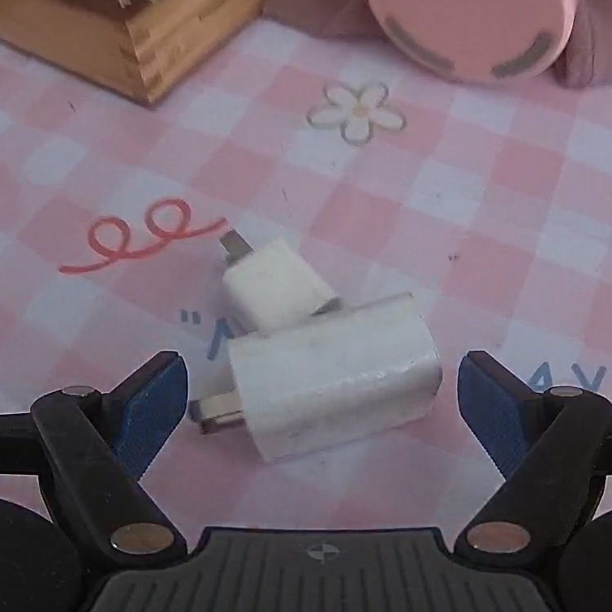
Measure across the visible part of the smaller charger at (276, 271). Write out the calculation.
Physical span ≈ 2.5 cm
Endpoints: (227, 293), (304, 260)
Apparent span = √((304 - 227)² + (293 - 260)²) = 84 px
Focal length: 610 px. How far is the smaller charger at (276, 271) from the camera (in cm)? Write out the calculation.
Depth = focal length × physical span / apparent span = 610 × 2.5 / 84 = 18.2 cm
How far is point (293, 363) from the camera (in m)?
0.145
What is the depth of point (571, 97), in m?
0.256
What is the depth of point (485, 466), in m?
0.168
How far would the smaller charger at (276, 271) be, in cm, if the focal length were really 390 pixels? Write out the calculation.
Depth = focal length × physical span / apparent span = 390 × 2.5 / 84 = 11.6 cm
